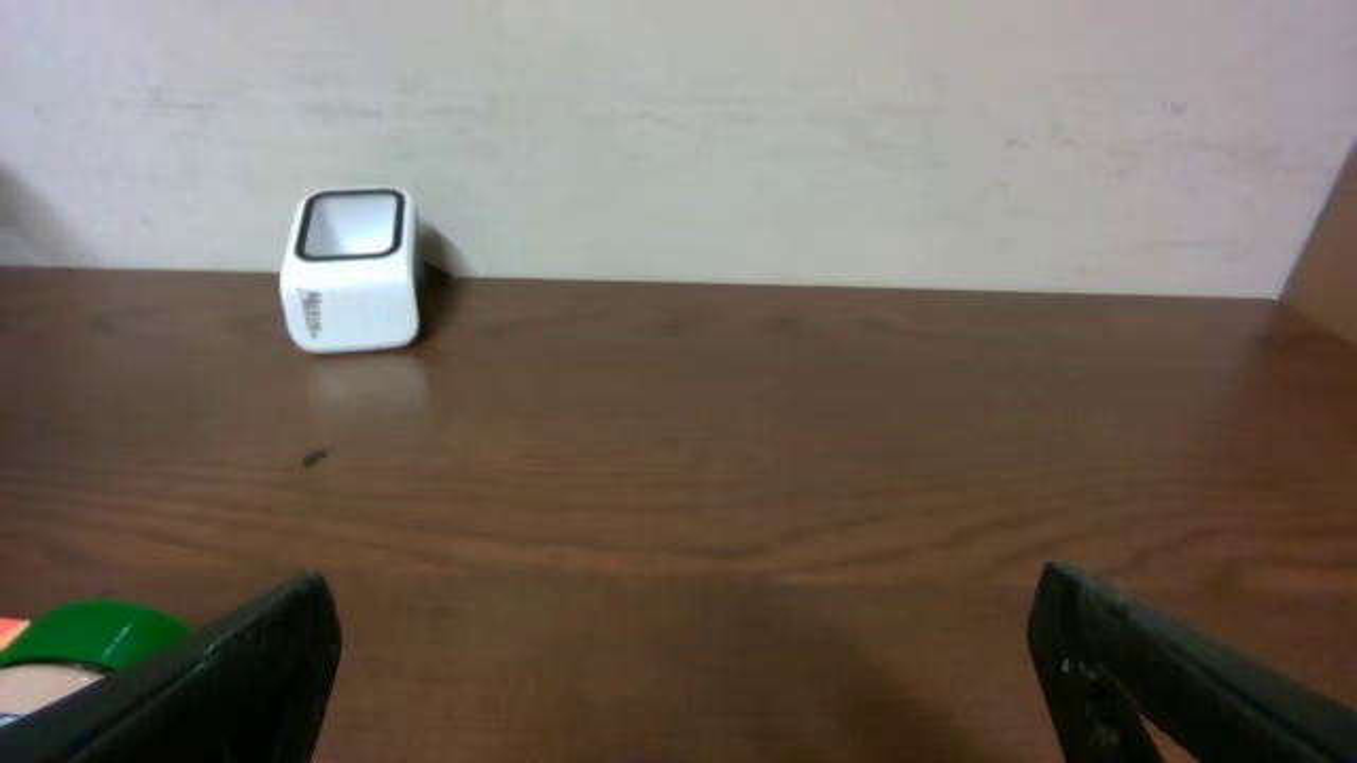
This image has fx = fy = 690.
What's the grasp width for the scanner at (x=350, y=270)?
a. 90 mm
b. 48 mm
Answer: a. 90 mm
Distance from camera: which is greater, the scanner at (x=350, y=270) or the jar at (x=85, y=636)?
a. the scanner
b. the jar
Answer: a. the scanner
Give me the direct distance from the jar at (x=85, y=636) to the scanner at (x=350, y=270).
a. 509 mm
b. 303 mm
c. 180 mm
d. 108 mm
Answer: b. 303 mm
